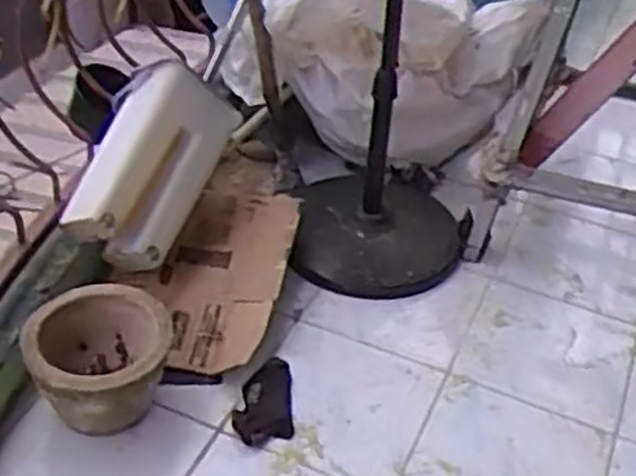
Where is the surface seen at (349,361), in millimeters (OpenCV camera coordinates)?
(57, 226, 1588)

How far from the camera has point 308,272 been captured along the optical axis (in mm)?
1766

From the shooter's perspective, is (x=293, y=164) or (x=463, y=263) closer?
(x=463, y=263)

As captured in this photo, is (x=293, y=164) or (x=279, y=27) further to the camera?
(x=293, y=164)

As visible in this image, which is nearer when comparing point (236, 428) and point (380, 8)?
point (236, 428)

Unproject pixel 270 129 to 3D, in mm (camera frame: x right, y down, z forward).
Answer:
(-112, -252, 2028)

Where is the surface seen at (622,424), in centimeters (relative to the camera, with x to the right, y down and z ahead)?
(52.0, 32.0, 148.2)

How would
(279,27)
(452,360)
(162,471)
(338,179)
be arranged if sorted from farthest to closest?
(338,179)
(279,27)
(452,360)
(162,471)

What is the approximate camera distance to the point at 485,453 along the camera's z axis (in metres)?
1.428

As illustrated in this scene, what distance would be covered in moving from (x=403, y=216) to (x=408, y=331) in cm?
32.0

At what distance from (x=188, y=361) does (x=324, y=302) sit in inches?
11.94

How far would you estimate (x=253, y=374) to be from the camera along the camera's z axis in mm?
1540

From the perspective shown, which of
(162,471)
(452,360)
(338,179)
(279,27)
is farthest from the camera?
(338,179)

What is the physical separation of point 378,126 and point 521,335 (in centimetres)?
49.6

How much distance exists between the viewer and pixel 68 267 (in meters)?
1.646

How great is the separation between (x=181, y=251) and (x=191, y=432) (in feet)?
1.336

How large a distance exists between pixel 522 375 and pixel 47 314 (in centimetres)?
84.7

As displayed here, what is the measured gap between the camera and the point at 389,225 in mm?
1835

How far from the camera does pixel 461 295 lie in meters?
1.762

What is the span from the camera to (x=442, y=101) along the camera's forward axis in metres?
1.927

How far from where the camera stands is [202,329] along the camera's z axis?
5.330 ft

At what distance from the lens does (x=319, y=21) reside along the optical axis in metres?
1.756

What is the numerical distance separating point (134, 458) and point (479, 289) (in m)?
0.773
